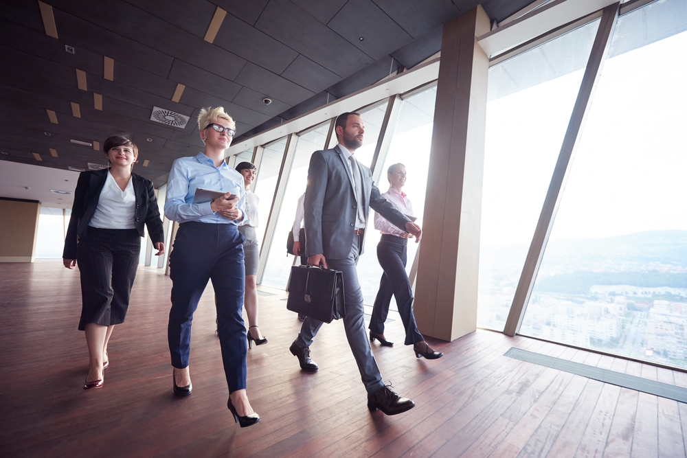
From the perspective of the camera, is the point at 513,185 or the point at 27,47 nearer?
the point at 513,185

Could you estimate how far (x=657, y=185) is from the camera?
282 centimetres

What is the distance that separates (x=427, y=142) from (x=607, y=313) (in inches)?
121

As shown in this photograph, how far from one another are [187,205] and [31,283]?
23.3 ft

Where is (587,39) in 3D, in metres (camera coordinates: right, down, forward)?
(2.72, -2.12, 3.45)

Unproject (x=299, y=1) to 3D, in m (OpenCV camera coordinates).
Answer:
(-0.50, -2.57, 3.49)

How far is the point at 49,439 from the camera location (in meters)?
1.22

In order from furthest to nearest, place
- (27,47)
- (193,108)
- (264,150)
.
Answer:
(264,150), (193,108), (27,47)

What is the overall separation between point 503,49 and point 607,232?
2425mm

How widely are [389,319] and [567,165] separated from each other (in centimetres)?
265

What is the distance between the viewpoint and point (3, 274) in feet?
26.1

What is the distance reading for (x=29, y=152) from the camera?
28.7 ft

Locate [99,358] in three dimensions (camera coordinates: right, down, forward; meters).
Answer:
(-1.39, 0.74, 1.77)

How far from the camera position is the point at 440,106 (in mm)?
3605

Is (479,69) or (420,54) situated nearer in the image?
(479,69)

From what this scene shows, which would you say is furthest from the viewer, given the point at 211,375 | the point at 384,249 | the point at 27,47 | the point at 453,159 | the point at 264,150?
the point at 264,150

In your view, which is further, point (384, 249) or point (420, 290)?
point (420, 290)

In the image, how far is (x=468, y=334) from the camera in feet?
11.1

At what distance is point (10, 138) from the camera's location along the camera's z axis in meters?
7.64

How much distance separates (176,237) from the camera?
4.81 ft

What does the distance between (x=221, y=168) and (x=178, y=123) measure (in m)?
6.20

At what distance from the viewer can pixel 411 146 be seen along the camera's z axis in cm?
500

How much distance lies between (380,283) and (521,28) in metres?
3.27
